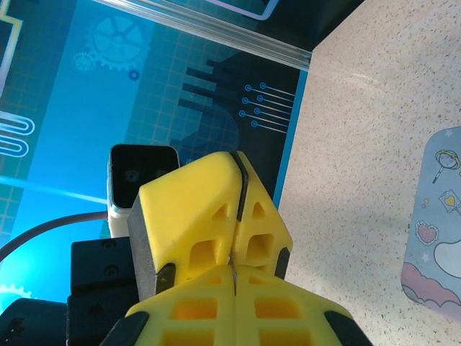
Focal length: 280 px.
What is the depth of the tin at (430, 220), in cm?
20.5
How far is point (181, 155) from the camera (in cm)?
73.3
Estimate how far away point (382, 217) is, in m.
0.352
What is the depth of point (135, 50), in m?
0.714
